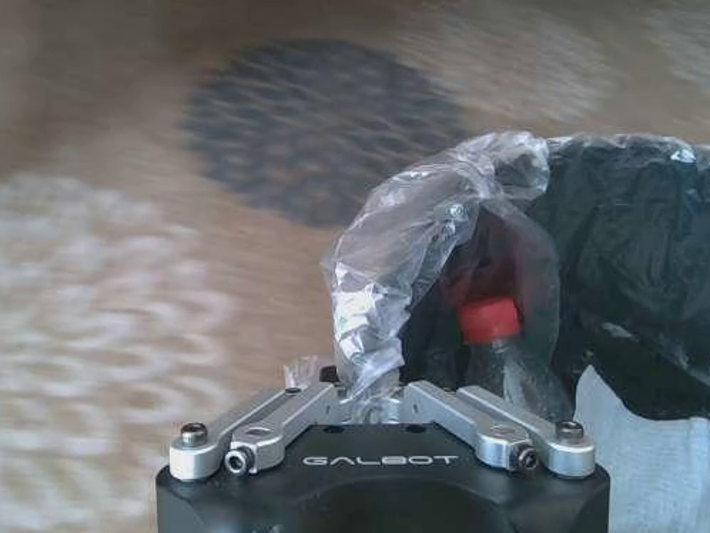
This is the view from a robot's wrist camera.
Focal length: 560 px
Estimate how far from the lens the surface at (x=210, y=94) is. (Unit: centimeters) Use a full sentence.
In this image, the depth of the surface at (x=210, y=94) is roughly 73.4 cm.

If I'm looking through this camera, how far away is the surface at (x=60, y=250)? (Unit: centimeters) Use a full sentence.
The range from the camera to the surface at (x=60, y=250) is 56.3 cm.

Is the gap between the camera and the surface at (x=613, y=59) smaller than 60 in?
Yep

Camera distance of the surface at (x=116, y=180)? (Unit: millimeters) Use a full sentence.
The camera sees the surface at (x=116, y=180) at a depth of 628 mm.

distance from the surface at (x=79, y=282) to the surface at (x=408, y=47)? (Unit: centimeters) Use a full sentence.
From the surface at (x=79, y=282) to the surface at (x=408, y=47) it is 59.0 cm.

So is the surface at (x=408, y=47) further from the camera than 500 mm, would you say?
Yep

